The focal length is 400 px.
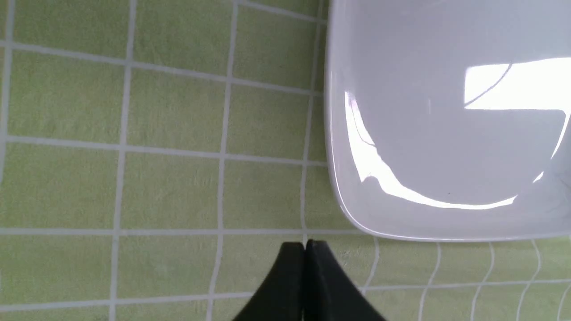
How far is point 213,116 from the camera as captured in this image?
20.5 cm

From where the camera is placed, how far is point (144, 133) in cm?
19.3

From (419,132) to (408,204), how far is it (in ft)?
0.15

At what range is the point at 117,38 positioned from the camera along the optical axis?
7.34 inches

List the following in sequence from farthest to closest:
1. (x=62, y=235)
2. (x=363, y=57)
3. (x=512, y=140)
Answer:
(x=512, y=140), (x=363, y=57), (x=62, y=235)

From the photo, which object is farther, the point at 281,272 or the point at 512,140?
the point at 512,140

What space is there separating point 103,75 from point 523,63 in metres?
0.27

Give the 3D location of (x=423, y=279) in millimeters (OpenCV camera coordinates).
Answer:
(88, 74, 262)

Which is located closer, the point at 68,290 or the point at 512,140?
the point at 68,290

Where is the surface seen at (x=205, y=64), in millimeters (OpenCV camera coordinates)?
(-41, -50, 202)

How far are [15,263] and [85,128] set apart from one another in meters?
0.07

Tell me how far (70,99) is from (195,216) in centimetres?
7.8

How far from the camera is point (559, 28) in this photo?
29.2 cm

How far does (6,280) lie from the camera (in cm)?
17.5

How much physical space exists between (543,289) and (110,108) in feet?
1.07

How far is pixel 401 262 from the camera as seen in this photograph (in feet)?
0.83

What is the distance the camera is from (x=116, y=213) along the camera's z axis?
19.0 cm

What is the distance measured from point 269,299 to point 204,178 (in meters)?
0.13

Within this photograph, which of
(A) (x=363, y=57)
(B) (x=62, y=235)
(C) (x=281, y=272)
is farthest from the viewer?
(A) (x=363, y=57)

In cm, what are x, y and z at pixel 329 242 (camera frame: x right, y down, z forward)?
(2.4, 4.5, 23.4)

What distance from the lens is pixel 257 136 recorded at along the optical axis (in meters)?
0.21

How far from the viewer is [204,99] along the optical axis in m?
0.20

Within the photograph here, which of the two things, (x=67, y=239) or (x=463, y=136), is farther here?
(x=463, y=136)
